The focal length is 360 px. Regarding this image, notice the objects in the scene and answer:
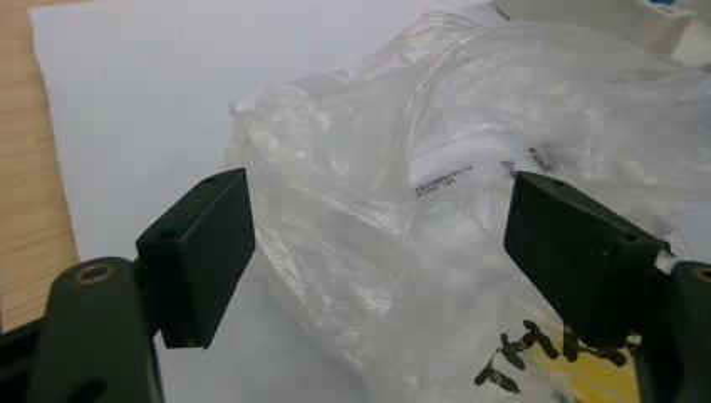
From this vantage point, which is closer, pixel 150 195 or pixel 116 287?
pixel 116 287

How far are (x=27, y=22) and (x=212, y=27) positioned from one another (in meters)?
0.155

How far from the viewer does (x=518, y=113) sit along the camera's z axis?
0.923 feet

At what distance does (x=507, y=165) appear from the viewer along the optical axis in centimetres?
27.6

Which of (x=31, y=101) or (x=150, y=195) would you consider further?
(x=31, y=101)

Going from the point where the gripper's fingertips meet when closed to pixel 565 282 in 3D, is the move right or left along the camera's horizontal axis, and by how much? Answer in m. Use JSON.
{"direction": "right", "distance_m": 0.040}

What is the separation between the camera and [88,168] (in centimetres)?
22.2

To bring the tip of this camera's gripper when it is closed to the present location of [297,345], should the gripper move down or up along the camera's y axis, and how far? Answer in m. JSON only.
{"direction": "down", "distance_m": 0.065}

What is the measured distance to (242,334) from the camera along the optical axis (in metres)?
0.181

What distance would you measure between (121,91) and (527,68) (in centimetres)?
29.0

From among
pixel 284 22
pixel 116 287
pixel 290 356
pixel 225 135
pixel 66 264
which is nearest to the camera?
pixel 116 287

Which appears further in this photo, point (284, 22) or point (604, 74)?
point (284, 22)

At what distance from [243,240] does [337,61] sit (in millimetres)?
255

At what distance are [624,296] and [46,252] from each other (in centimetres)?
26.5

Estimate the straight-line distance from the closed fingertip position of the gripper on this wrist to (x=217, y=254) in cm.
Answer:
5.1

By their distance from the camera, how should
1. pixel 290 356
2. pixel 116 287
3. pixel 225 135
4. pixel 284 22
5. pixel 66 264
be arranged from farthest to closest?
pixel 284 22 → pixel 225 135 → pixel 66 264 → pixel 290 356 → pixel 116 287

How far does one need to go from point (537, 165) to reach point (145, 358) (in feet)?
0.945

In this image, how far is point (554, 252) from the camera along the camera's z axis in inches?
3.54

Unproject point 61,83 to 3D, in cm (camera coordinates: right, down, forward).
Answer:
(-21.0, -8.5, 25.9)

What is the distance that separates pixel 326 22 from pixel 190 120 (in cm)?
17.5

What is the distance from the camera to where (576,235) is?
0.271 feet

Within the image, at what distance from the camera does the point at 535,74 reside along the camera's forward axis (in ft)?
0.840

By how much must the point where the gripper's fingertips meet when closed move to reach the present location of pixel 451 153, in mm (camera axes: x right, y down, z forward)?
(63, -42, 161)

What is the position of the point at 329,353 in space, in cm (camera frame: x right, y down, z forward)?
(-1.2, 7.6, 17.9)

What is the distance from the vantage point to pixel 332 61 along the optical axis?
0.317 metres

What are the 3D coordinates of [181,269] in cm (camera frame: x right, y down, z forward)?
(-3.4, 1.4, 7.1)

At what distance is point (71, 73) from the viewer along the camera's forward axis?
265mm
